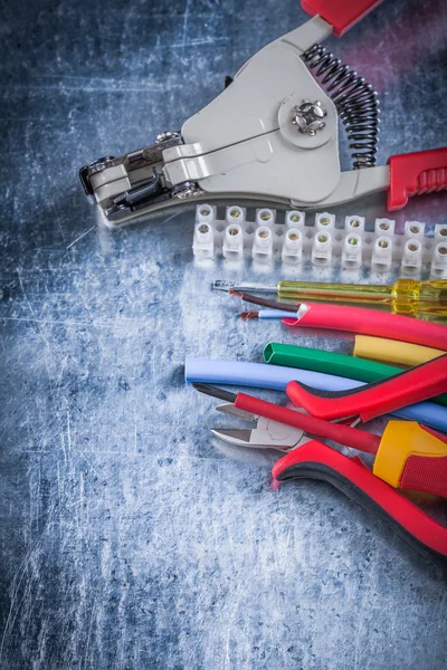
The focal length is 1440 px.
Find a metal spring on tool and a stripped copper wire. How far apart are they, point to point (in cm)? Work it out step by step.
Metal spring on tool: pixel (349, 103), depth ≈ 44.6 cm
Stripped copper wire: pixel (264, 302), depth ≈ 42.9 cm
Difference across the image ≈ 6.8 cm
Depth difference = 44.6 − 42.9 = 1.7 cm
Total distance = √(difference across the image² + depth difference²) = √(6.8² + 1.7²) = 7.0 cm
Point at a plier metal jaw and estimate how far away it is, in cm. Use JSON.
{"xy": [259, 432], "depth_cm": 40.4}
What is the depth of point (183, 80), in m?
0.470
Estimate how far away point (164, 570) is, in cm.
39.8
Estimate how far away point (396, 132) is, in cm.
45.9
